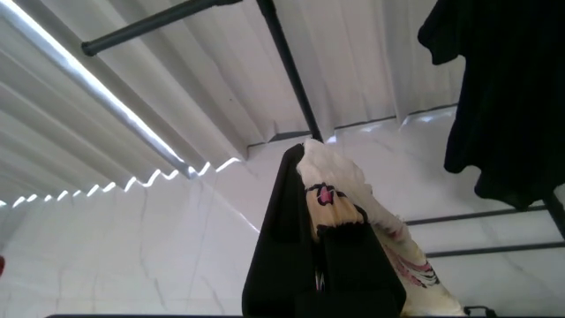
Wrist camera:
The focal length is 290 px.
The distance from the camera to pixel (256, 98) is 1.56 m.
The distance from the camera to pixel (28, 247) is 2.04 m.
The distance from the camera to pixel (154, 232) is 1.71 m.
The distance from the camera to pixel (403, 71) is 1.35 m.
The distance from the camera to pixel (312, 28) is 1.23 m.
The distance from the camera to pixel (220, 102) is 1.53 m.
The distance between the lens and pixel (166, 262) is 1.56 m.
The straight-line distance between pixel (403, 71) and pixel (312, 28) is 0.49 m.
